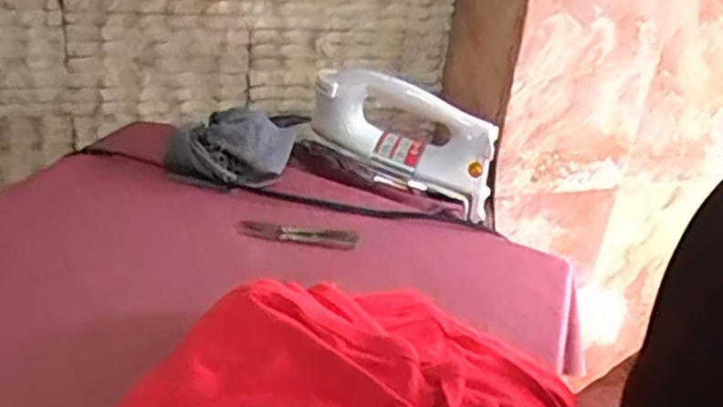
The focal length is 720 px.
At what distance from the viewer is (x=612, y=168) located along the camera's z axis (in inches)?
37.42

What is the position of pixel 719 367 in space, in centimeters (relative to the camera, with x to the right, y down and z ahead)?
(14.5, 6.6, 29.2)

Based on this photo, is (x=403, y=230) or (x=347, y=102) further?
(x=347, y=102)

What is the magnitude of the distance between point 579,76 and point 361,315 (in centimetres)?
51.6

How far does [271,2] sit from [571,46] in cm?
35.8

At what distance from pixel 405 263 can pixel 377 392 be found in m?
0.236

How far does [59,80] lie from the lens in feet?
2.621

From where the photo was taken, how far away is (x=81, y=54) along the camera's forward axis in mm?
797

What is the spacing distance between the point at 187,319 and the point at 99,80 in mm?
412

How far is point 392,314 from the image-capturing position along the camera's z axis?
1.635 ft

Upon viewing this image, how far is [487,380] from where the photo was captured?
47.3 centimetres

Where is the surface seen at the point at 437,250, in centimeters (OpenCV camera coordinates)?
(6.9, 4.3, 65.3)

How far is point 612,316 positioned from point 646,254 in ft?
0.348

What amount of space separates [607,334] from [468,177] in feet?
1.616

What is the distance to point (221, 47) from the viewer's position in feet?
2.841

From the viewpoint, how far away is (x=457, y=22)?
37.19 inches

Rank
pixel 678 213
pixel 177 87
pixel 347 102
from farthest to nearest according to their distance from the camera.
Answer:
1. pixel 678 213
2. pixel 177 87
3. pixel 347 102

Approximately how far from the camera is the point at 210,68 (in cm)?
87.1

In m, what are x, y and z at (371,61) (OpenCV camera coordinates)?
(0.014, -0.185, 0.940)

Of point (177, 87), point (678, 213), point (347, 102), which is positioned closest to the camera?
point (347, 102)

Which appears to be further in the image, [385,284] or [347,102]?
[347,102]

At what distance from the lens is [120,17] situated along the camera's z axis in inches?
31.83

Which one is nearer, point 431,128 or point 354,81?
point 354,81
